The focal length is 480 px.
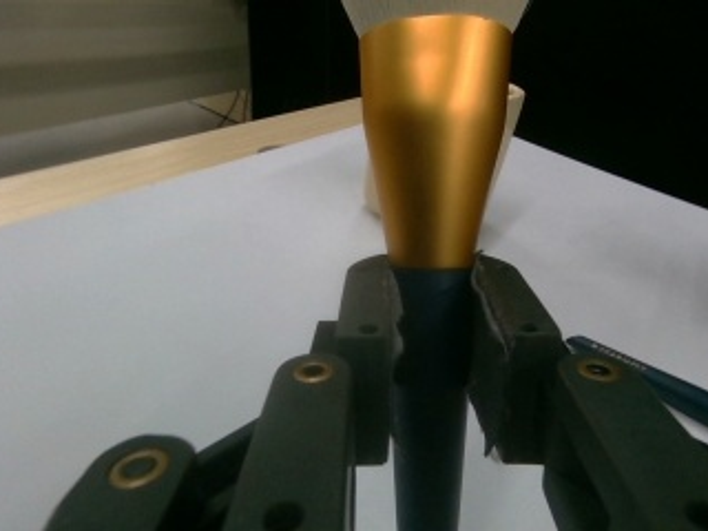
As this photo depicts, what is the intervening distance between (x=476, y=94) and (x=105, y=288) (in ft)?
0.824

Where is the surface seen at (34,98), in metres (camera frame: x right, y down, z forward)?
(-0.819, -0.429, 1.277)

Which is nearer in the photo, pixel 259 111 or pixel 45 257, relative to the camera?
pixel 45 257

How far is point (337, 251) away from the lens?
32.9 cm

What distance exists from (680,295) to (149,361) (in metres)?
0.361

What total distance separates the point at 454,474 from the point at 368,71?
7.5cm

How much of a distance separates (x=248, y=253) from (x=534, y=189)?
29.0 centimetres

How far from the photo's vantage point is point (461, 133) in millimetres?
78

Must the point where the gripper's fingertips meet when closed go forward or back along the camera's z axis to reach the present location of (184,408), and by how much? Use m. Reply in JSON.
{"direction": "forward", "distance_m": 0.104}

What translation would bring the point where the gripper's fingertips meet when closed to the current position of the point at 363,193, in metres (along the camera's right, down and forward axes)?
(-0.008, -0.063, 0.260)

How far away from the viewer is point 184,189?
366 mm

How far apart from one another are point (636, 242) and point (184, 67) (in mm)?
1508

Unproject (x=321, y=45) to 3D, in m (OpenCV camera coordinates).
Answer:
(-0.085, -0.589, 1.290)

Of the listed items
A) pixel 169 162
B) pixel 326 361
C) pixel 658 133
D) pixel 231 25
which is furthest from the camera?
pixel 231 25

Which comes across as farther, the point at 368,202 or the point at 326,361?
the point at 368,202

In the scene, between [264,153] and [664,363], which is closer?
[664,363]

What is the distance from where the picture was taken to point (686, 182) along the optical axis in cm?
78.7

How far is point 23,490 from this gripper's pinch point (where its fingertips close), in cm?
16.9

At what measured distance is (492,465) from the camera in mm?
212

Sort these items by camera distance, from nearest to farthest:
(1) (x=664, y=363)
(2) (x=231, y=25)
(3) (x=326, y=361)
(3) (x=326, y=361)
(1) (x=664, y=363)
(2) (x=231, y=25)

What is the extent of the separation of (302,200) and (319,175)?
0.046m

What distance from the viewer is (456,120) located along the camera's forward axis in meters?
0.077

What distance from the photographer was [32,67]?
4.070 feet

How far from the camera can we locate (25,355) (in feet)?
0.749

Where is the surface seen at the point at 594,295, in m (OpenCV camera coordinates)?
(0.170, 0.021, 0.330)

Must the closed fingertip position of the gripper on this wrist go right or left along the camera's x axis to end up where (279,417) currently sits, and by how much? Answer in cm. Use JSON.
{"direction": "left", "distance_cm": 2.5}

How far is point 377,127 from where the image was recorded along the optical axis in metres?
0.082
